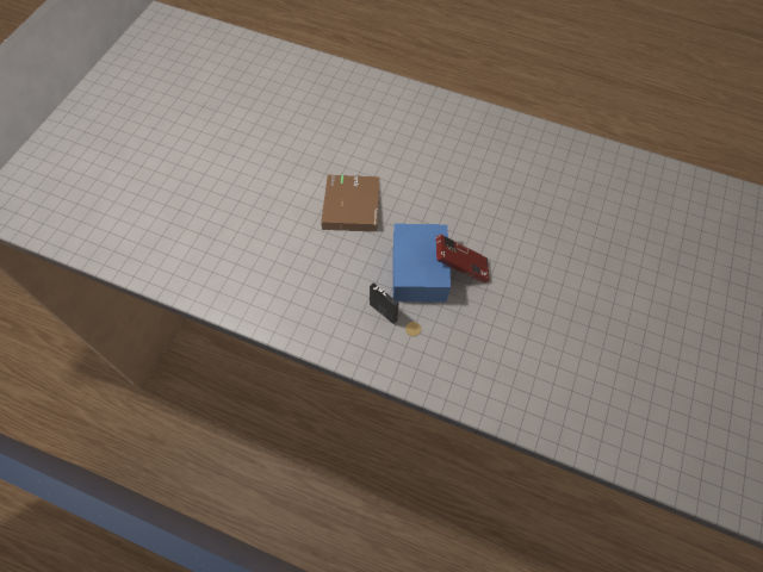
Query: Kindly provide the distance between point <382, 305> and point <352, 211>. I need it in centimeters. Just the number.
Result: 19.6
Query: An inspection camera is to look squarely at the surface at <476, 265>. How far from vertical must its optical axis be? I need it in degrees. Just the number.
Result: 39
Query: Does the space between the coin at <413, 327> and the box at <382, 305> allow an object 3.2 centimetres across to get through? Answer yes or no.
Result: no
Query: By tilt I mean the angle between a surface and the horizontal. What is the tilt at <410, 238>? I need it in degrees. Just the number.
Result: 0
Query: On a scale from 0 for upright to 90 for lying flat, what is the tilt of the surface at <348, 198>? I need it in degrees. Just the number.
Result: 79
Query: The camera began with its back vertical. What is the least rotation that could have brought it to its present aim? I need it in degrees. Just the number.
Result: 63
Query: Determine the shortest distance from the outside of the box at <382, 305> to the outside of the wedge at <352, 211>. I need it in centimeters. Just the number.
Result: 13.4
